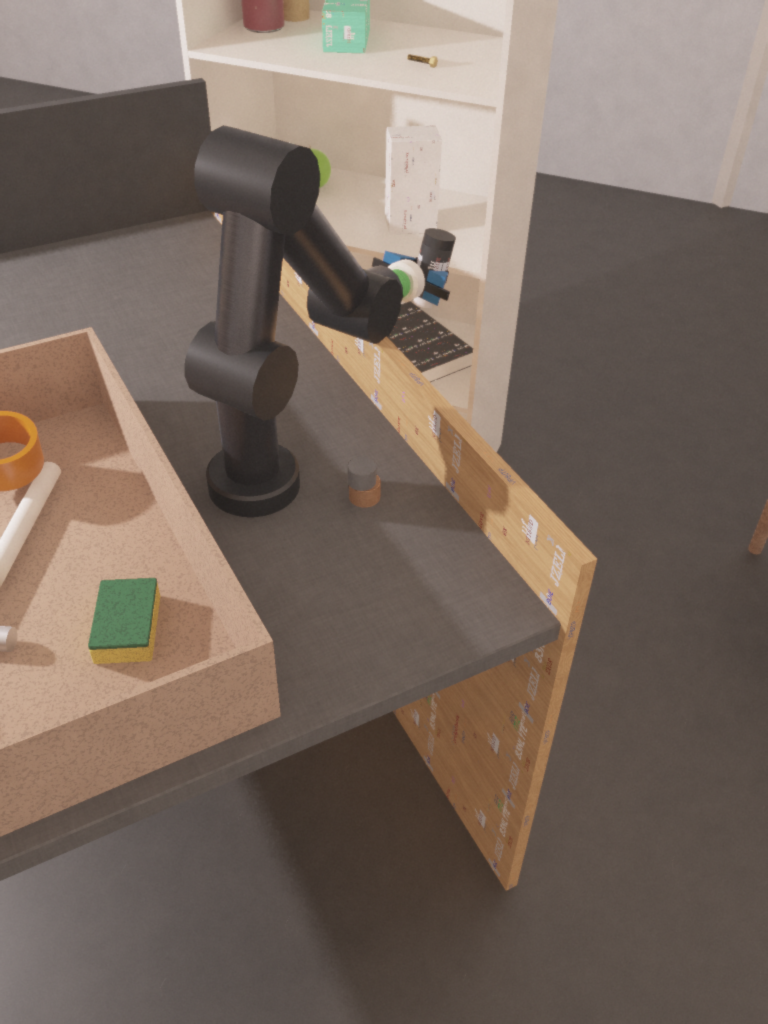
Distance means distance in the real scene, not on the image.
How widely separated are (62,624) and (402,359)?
21.15 inches

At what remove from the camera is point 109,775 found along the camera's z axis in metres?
0.875

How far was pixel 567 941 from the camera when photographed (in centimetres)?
142.2

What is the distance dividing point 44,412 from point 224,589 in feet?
1.622

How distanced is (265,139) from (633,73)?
258.7cm

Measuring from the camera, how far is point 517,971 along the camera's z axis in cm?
138.9

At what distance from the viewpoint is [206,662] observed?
2.790 ft

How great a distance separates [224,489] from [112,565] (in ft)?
0.524

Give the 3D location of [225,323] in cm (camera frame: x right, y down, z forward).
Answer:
(-17.2, -20.5, 102.2)

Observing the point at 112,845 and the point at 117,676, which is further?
the point at 112,845

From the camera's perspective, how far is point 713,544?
2046 millimetres

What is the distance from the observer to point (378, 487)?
1.169 metres

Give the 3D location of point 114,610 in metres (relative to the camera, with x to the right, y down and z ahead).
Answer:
(-0.288, 0.105, 1.006)

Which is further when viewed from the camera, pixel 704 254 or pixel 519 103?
pixel 704 254

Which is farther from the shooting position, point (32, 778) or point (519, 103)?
point (519, 103)

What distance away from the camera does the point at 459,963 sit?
1.396 metres

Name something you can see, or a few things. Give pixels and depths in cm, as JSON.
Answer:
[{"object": "bottle", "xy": [434, 256], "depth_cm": 137.9}]

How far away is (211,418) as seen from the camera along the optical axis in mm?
1306
